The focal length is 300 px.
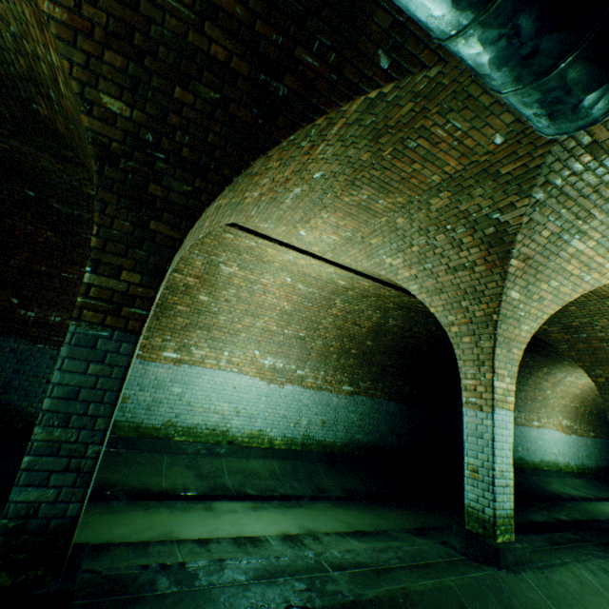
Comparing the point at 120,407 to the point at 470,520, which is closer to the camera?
the point at 470,520

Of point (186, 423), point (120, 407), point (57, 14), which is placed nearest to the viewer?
point (57, 14)

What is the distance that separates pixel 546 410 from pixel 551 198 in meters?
14.3

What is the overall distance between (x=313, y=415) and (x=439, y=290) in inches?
203

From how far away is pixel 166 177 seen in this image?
8.21 ft

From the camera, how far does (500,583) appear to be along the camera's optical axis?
3.42 meters

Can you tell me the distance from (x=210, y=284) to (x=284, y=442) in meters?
4.46

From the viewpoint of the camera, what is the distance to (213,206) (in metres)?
2.84

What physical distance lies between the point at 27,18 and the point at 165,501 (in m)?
6.27

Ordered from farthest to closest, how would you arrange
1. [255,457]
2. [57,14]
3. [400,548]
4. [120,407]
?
[255,457] → [120,407] → [400,548] → [57,14]

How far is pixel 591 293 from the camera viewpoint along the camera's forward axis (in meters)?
5.94

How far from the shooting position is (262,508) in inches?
222

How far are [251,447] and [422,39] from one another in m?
7.83

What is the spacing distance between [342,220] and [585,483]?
17.3m

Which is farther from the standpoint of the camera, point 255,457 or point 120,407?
point 255,457

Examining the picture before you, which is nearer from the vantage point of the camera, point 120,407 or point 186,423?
point 120,407

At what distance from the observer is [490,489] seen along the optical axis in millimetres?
4062

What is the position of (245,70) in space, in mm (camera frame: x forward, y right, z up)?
(2332, -455, 1789)

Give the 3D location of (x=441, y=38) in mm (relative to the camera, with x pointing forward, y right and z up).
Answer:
(1585, 711, 1384)

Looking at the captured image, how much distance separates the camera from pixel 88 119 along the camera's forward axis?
223cm

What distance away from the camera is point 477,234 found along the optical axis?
4090 millimetres

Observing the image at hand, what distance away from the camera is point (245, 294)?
293 inches

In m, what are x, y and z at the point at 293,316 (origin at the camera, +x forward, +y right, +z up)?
(8.12, -0.29, -0.32)
